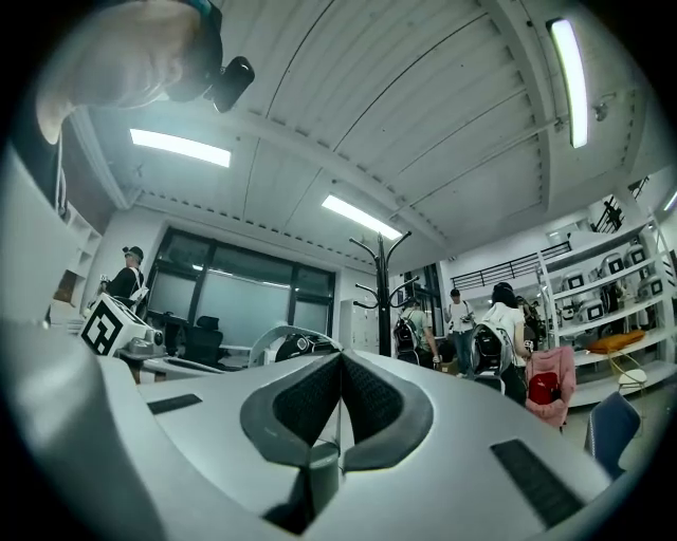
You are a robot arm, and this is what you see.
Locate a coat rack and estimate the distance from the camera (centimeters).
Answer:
<381, 286>, 69 cm
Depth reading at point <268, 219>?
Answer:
It's 239 cm away.
